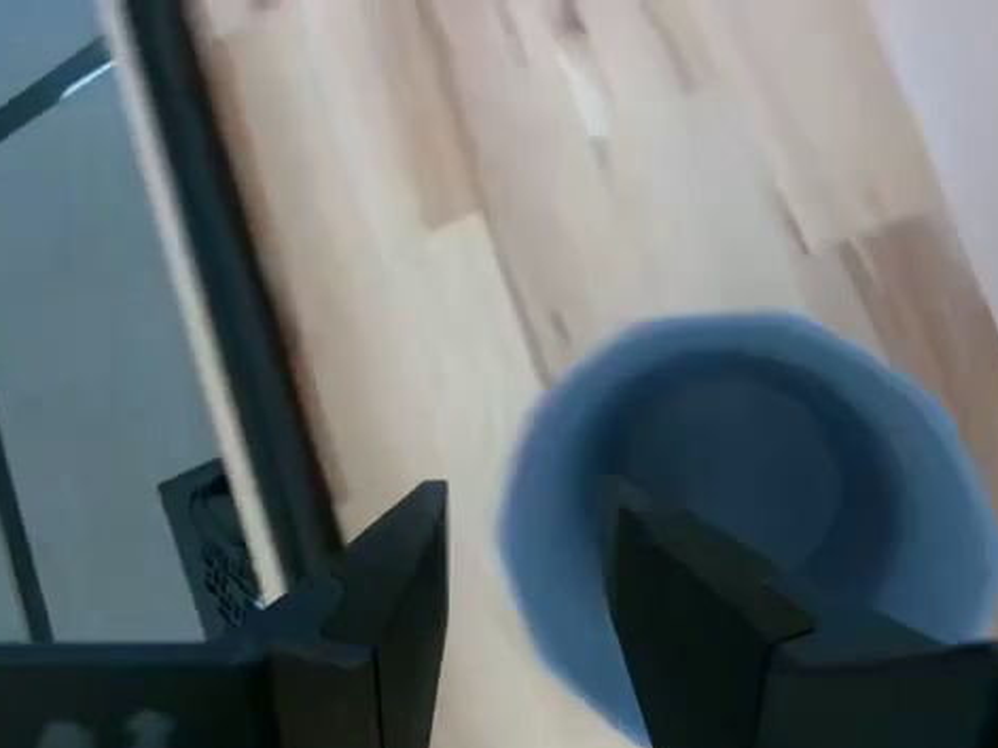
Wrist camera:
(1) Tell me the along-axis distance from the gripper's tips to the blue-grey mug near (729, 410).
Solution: 4.2in
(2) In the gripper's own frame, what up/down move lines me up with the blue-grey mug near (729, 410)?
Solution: 1.0in down
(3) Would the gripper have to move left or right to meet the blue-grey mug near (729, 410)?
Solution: right
